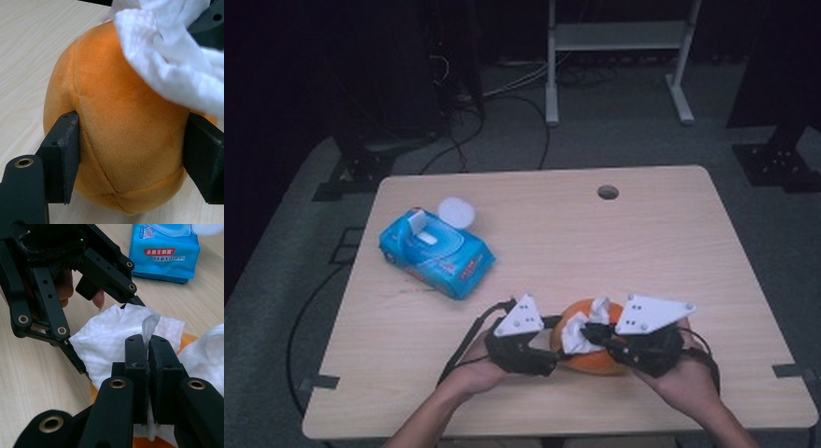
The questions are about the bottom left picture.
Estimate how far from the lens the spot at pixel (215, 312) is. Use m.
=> 0.315 m or so.
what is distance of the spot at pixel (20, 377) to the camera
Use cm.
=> It's 22.6 cm away.
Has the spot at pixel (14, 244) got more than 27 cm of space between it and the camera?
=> No.
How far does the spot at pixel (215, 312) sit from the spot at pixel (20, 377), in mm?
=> Close to 291 mm.
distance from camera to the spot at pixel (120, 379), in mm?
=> I'd estimate 69 mm.
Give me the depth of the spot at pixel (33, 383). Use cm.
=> I'd say 22.4 cm.
